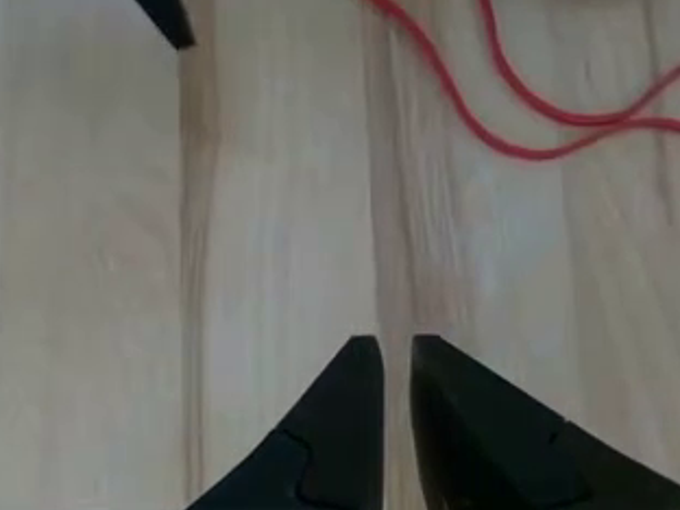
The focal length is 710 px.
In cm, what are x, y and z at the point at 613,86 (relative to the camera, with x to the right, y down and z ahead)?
(6.5, -4.0, 16.8)

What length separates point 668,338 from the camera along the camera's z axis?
160 millimetres

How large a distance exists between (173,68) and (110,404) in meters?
0.083

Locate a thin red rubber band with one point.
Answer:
(585, 120)

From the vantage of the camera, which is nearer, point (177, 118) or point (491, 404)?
point (491, 404)

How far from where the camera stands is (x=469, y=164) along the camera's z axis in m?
0.167

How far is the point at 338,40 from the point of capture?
0.569ft

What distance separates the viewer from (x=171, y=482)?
16.0cm

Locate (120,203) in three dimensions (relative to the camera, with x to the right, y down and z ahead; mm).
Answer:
(-53, -13, 170)

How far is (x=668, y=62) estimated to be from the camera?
169mm

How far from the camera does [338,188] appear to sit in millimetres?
168

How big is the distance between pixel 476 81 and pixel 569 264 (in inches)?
1.92

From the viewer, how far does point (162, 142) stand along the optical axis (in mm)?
172

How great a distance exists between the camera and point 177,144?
0.172 m

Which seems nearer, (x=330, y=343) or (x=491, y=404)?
(x=491, y=404)

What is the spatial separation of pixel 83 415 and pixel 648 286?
133 millimetres

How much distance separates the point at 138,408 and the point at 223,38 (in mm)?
92
